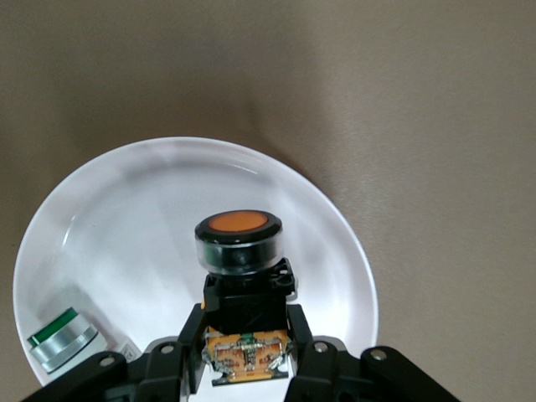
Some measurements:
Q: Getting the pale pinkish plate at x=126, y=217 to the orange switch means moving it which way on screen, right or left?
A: right
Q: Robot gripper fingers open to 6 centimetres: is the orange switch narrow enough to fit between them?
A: yes
